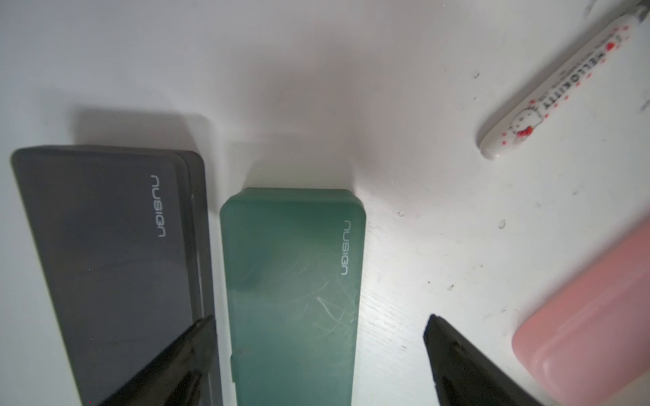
Would the part of the black case @ (116, 205) survive a crop that discards the right half of the image? Answer: Yes.
To blur out the part of the pink case @ (581, 345) for privacy, which half of the image should I blur, left or right? Answer: Right.
